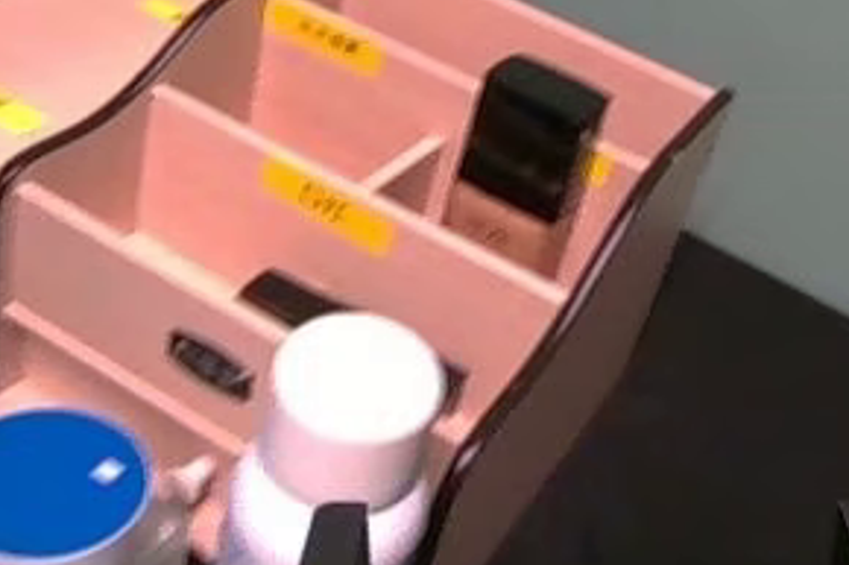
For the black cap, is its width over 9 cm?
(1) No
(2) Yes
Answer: 1
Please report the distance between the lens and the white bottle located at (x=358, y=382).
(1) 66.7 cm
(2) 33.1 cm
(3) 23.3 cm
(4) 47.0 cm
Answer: 3
